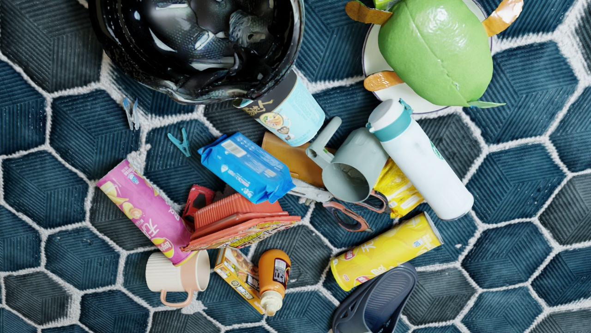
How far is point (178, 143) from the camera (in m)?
0.747
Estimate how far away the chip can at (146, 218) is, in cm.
77.9
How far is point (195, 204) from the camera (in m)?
0.798
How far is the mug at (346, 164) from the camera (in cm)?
69.7
